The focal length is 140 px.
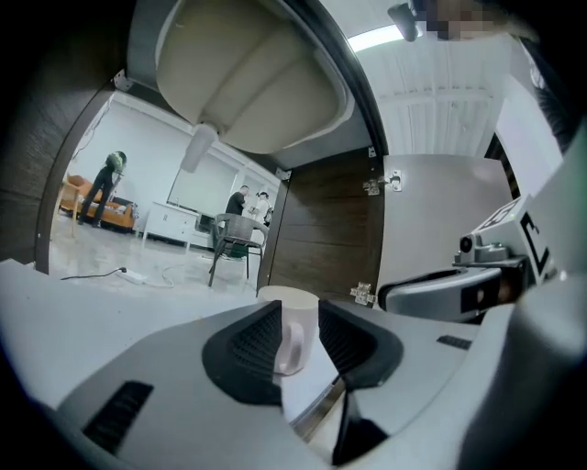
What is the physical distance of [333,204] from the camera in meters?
0.423

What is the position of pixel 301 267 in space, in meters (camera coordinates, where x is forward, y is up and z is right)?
(0.449, -0.109, 0.020)

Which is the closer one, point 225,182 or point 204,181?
point 204,181

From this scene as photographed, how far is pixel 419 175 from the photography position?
256 mm

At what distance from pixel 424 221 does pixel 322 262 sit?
28.4cm

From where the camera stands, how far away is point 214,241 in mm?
3036

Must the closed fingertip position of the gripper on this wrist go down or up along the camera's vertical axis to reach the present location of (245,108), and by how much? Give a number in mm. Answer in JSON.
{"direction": "up", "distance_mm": 288}

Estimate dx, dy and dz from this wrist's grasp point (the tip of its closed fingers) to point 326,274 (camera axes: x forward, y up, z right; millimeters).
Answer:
(277, -61, 84)

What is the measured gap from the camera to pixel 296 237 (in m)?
0.490

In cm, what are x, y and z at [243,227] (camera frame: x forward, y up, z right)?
(141.7, 7.8, -54.7)

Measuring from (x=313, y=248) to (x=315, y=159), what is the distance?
0.352 meters

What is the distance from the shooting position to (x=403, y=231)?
265 mm

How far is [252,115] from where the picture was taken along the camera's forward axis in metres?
0.217

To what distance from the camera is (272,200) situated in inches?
195.69

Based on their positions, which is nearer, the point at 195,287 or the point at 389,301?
the point at 389,301

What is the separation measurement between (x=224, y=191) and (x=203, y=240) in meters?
1.520

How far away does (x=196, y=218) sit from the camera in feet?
8.699

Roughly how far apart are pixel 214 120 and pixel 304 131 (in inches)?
8.28

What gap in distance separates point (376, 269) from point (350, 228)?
13.0 cm

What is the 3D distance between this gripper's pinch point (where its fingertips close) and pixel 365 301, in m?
0.275

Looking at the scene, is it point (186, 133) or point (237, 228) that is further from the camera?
point (186, 133)

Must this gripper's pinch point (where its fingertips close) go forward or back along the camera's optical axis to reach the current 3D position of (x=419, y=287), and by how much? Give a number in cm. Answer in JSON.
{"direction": "back", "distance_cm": 3.3}

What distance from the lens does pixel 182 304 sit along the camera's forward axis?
0.535 m

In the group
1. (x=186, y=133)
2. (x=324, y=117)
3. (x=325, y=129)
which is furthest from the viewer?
(x=186, y=133)

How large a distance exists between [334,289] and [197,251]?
333.8cm

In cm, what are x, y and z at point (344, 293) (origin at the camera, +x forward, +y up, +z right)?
(34.0, -15.6, 13.0)

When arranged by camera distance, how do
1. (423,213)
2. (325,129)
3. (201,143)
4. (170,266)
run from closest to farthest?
1. (201,143)
2. (423,213)
3. (325,129)
4. (170,266)
